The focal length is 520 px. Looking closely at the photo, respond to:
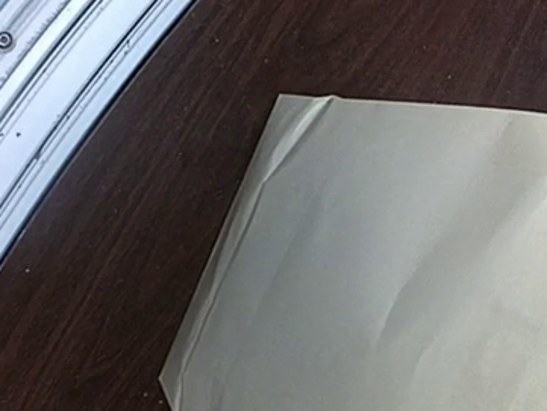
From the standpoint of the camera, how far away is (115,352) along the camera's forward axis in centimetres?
31.8

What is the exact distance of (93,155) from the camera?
11.57 inches

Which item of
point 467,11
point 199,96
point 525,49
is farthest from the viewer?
point 525,49

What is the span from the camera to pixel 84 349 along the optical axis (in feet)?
1.012

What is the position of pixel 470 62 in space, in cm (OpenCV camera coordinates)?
(16.7, -11.9, 40.2)

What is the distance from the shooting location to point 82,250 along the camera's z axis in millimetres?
300

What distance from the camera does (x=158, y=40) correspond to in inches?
11.73

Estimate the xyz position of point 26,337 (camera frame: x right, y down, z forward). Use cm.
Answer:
(-15.5, 8.4, 29.2)

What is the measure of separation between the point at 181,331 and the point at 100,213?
93 mm

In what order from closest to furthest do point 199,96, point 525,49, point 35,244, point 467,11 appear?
point 35,244 < point 199,96 < point 467,11 < point 525,49

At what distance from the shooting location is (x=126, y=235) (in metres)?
0.310

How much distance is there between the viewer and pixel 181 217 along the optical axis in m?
0.322

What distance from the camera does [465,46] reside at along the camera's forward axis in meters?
0.398

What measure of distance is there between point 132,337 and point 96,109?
0.147 metres

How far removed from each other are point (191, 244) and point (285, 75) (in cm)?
12.8

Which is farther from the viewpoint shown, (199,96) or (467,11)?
(467,11)

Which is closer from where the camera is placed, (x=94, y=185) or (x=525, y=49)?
(x=94, y=185)

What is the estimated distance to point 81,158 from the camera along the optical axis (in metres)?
0.291

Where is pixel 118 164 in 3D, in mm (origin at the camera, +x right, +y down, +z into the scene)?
(-93, -24, 301)

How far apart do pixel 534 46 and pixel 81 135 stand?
408mm

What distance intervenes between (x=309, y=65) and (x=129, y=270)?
0.593 ft

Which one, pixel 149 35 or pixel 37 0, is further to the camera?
pixel 149 35

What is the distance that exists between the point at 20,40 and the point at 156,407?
0.256 m
